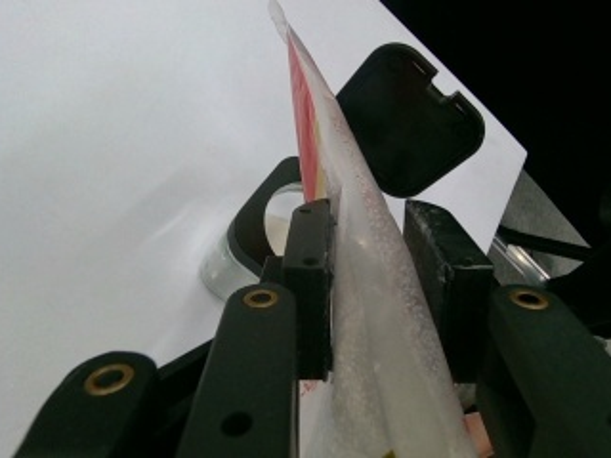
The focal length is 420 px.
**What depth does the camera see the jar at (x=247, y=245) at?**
8.3 inches.

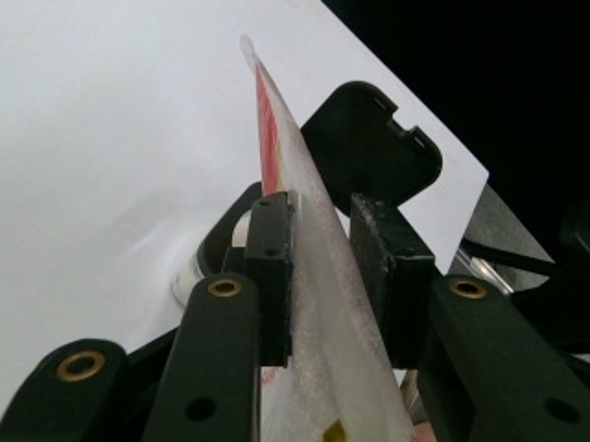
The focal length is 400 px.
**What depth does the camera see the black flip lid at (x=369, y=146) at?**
8.7 inches.

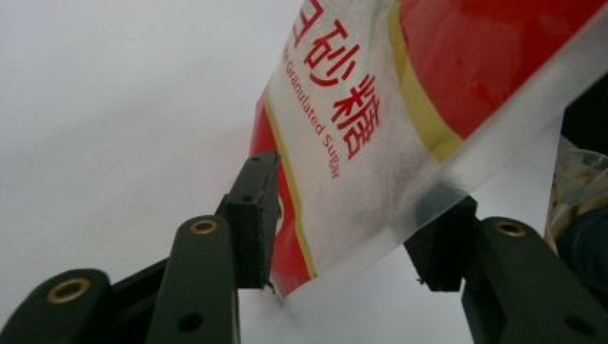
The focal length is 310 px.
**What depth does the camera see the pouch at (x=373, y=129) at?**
3.7 inches.

